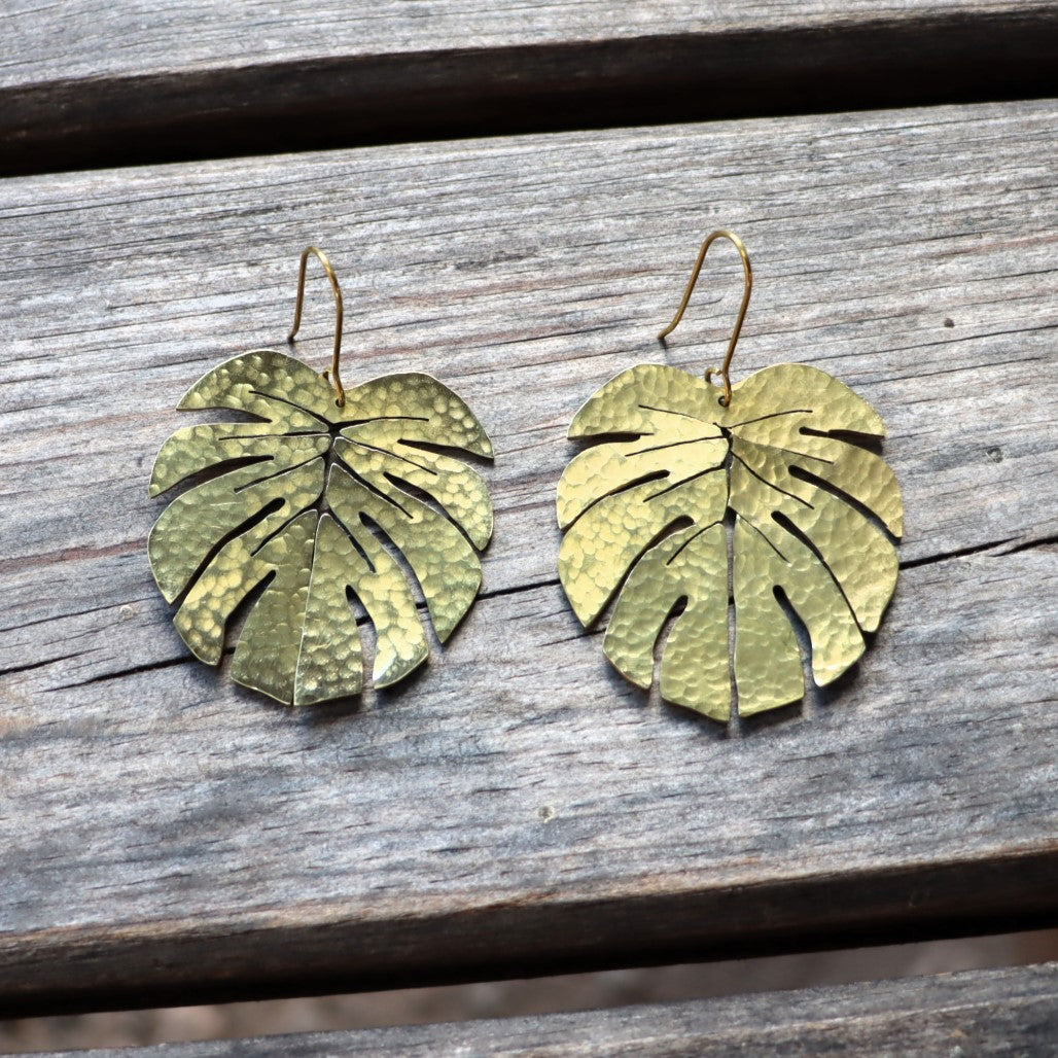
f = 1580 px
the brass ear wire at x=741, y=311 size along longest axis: 2 centimeters
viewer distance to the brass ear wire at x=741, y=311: 18 centimeters
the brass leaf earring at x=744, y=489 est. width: 4 centimeters
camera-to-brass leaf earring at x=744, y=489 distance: 18 centimeters
